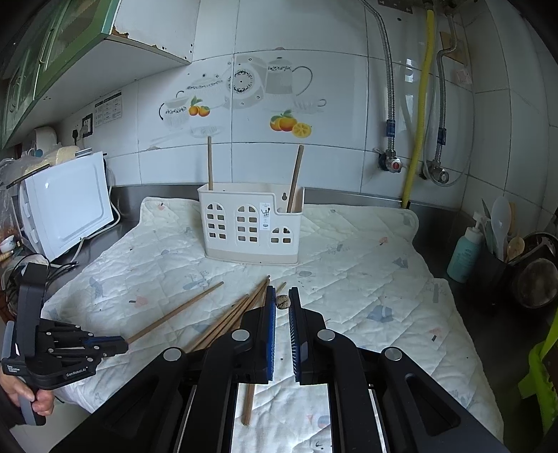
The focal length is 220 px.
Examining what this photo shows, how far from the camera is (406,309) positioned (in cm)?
29.6

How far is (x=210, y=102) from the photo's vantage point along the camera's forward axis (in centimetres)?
49.0

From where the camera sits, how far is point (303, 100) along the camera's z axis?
1.512 feet

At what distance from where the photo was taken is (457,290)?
1.121 feet

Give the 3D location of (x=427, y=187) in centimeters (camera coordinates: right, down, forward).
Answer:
(39.1, -11.0, 47.9)

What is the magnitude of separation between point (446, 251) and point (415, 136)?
0.327 m

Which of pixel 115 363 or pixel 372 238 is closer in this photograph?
pixel 115 363

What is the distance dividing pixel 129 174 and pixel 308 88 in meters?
0.619

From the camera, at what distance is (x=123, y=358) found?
0.195 metres

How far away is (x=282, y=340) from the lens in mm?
258

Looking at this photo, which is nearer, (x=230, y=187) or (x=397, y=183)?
(x=230, y=187)

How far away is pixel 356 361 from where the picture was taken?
62mm

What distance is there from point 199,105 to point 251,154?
0.206m

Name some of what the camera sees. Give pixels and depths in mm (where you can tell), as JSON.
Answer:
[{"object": "white appliance", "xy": [66, 206]}, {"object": "teal bottle", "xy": [465, 254], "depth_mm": 347}, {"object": "utensil pot", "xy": [540, 281]}]

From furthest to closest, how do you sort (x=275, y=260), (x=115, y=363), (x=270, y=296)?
(x=275, y=260), (x=115, y=363), (x=270, y=296)

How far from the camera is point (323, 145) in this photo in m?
0.499

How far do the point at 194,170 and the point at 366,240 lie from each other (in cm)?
49.8

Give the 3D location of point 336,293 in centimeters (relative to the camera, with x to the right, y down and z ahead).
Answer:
(9.7, 11.2, 34.6)
